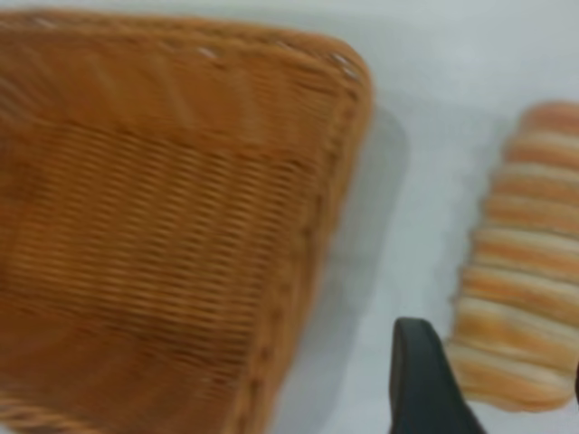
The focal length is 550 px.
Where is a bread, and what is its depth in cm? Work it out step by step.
Location: (513, 343)
Edges: (512, 136), (512, 410)
Span in pixels = 410 − 136 = 274 px
Actual span ≈ 12.0 cm
Depth = focal length × actual span / span in pixels = 550 × 12.0 / 274 = 24.1 cm
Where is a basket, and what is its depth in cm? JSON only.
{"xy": [177, 153], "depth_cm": 34.5}
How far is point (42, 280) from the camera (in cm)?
35.6
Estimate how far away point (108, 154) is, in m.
0.361
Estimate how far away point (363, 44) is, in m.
0.329
